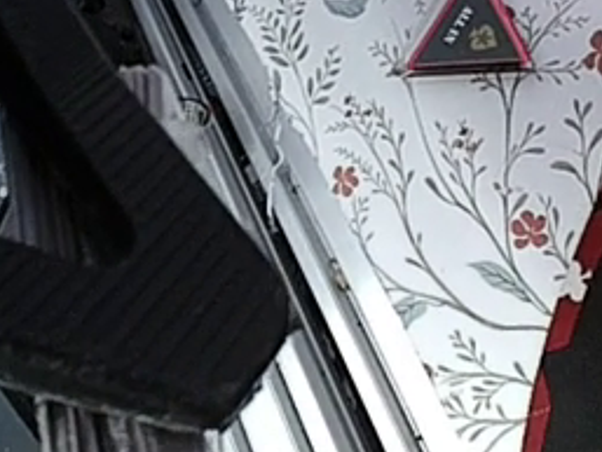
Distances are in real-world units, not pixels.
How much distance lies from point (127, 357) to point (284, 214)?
31.5cm

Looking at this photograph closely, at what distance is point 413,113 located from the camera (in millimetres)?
351

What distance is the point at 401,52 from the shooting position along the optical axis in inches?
14.22

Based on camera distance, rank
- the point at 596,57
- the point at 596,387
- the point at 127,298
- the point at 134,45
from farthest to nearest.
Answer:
the point at 134,45 > the point at 596,57 > the point at 596,387 > the point at 127,298

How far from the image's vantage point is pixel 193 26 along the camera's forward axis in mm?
449

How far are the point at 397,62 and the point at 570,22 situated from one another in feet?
0.27

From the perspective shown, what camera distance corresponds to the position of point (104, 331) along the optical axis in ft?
0.22

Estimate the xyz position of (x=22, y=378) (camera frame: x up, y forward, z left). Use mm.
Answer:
(-14, 66, 24)

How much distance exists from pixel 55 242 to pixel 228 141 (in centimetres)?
33.7

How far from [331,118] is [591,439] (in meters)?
0.19

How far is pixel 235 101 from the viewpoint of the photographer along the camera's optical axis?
415 mm

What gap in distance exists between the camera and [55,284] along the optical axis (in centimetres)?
6.7

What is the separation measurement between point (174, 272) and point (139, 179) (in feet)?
0.03

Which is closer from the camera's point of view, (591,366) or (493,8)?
(591,366)

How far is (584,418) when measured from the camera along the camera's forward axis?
0.899ft

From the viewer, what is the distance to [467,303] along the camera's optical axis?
12.41 inches

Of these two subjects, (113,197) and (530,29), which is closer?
(113,197)

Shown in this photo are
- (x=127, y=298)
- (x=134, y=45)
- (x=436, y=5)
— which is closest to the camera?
(x=127, y=298)

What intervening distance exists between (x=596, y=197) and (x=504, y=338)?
0.06m

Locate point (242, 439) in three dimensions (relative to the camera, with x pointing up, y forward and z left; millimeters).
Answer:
(-98, 359, 25)

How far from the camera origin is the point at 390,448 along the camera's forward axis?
32.5 cm

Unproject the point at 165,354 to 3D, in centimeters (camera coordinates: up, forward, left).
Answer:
(-1.1, 6.8, 1.2)

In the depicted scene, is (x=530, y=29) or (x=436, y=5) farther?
(x=436, y=5)
